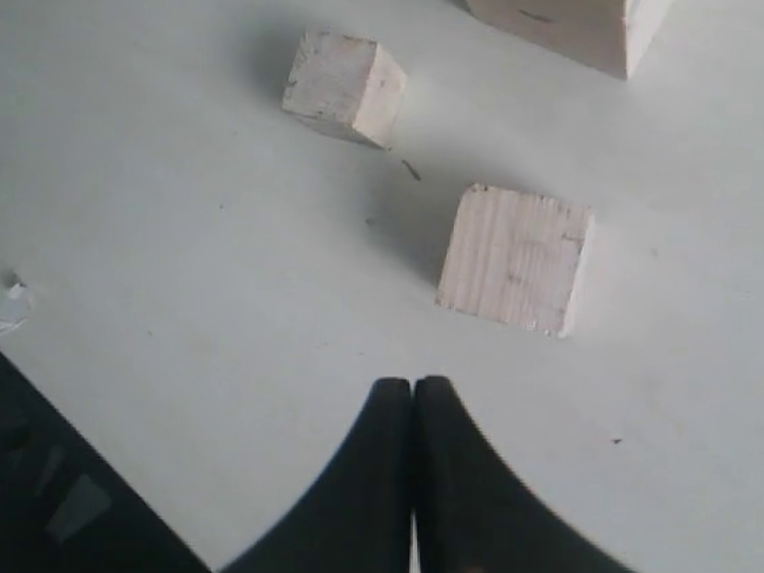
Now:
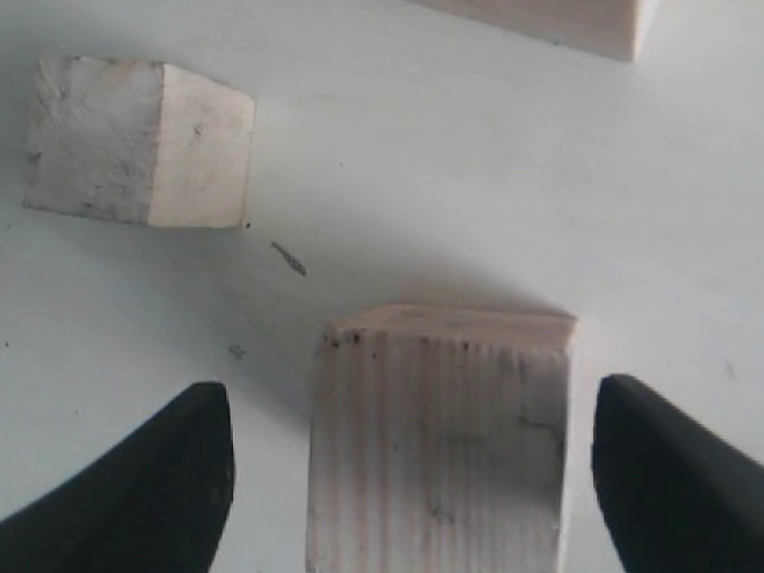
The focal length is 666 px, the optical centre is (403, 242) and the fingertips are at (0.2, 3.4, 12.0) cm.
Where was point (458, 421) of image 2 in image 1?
[531, 234]
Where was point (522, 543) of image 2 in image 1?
[552, 295]
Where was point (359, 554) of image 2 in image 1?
[466, 295]
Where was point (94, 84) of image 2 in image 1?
[335, 48]
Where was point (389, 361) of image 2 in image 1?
[500, 201]
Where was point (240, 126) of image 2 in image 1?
[398, 89]
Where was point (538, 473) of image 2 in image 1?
[566, 262]
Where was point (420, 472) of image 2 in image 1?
[506, 257]
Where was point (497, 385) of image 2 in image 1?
[555, 218]
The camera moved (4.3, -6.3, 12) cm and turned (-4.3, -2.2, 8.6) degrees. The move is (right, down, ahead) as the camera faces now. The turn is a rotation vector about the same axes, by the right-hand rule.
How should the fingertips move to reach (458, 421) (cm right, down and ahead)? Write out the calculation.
Match in image 1: (531, 234)
Lens distortion: small
Without the rotation = (531, 234) rotated by (4.3, 2.2, -8.6) degrees = (552, 163)
Disparity in y = 163 - 421 = -258 px
Pixels from centre = 163 - 242 = -79 px
Depth = (focal length * move down - pixels from centre * move ahead) / disparity = (666 * (-6.3) - (-79) * 12) / (-258) = (-4195.8 - (-948)) / (-258) = -3247.8 / (-258) = 12.6 cm
Right of the camera = (x - centre x) * depth / focal length = (458 - 403) * 12.6 / 666 = 1.0 cm
Down from the camera = (y - centre y) * depth / focal length = (421 - 242) * 12.6 / 666 = 3.4 cm
Offset = (right, down, depth) - fingertips = (1.0, 3.4, 12.6) - (0.2, 3.4, 12.0) = (0.8, 0.0, 0.6) cm
Would closing now pinch that exact spot? maybe
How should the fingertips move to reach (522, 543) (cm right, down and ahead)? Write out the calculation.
Match in image 1: (552, 295)
Lens distortion: small
Without the rotation = (552, 295) rotated by (4.3, 2.2, -8.6) degrees = (581, 220)
Disparity in y = 220 - 543 = -323 px
Pixels from centre = 220 - 242 = -22 px
Depth = (focal length * move down - pixels from centre * move ahead) / disparity = (666 * (-6.3) - (-22) * 12) / (-323) = (-4195.8 - (-264)) / (-323) = -3931.8 / (-323) = 12.2 cm
Right of the camera = (x - centre x) * depth / focal length = (522 - 403) * 12.2 / 666 = 2.2 cm
Down from the camera = (y - centre y) * depth / focal length = (543 - 242) * 12.2 / 666 = 5.5 cm
Offset = (right, down, depth) - fingertips = (2.2, 5.5, 12.2) - (0.2, 3.4, 12.0) = (2.0, 2.1, 0.2) cm
Would closing now pinch that exact spot? no
